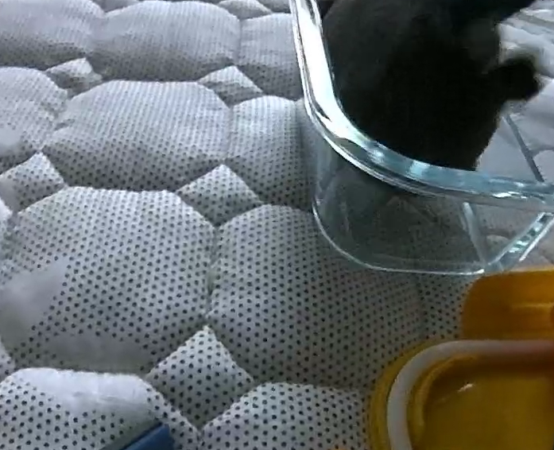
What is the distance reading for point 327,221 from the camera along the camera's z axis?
0.208 meters

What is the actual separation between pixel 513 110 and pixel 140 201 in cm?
20.4

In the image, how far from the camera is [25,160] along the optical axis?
20.8 cm

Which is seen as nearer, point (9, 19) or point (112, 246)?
point (112, 246)

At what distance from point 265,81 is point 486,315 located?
0.476 ft

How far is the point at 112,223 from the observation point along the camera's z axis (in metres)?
0.195

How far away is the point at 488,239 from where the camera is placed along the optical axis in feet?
0.690

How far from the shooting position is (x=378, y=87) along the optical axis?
18.8 centimetres

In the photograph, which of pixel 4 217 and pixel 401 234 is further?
pixel 401 234

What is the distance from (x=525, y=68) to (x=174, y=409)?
0.510ft

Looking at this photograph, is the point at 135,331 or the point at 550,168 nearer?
the point at 135,331

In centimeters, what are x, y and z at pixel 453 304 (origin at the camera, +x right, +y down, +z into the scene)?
(6.1, 2.7, 19.9)

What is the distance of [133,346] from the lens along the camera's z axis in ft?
0.546

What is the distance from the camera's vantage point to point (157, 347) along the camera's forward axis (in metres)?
0.168

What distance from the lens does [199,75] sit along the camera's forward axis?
0.261m

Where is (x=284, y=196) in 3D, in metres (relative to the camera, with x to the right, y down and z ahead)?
(0.003, -0.010, 0.218)
